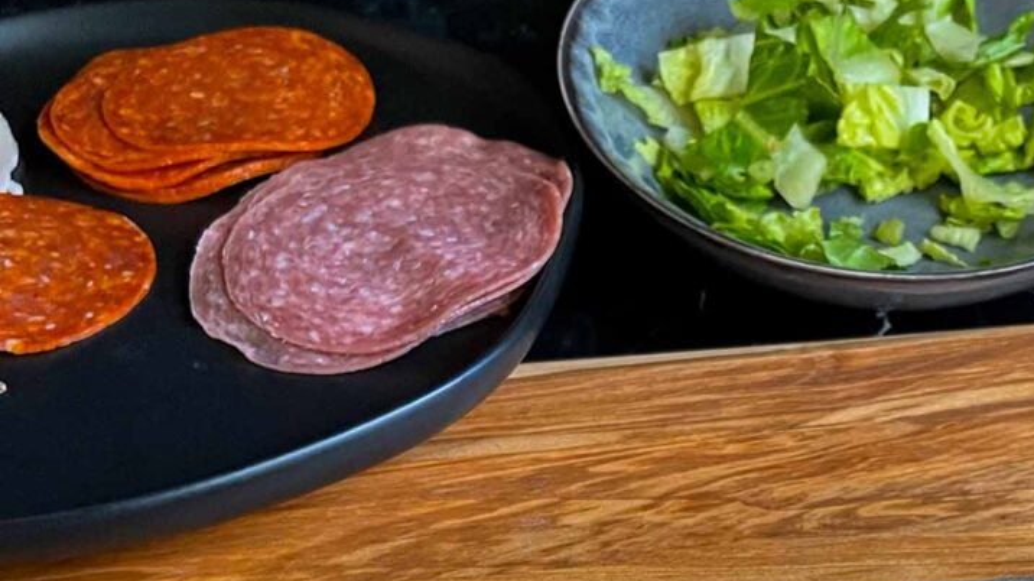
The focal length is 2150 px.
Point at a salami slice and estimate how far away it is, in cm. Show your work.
Pixel: (390, 240)
Edges: (228, 285), (559, 194)
Apparent size = sqrt((559 - 228)**2 + (285 - 194)**2) = 343 px
True size ~ 8.9 cm
Depth = focal length * true size / apparent size = 2150 * 8.9 / 343 = 55.8 cm
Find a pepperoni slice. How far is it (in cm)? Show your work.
Pixel: (241, 93)
Edges: (103, 101), (371, 87)
Apparent size = sqrt((371 - 103)**2 + (101 - 87)**2) = 268 px
True size ~ 7.4 cm
Depth = focal length * true size / apparent size = 2150 * 7.4 / 268 = 59.4 cm
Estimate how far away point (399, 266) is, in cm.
55.5
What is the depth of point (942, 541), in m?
0.514
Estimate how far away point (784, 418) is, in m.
0.532
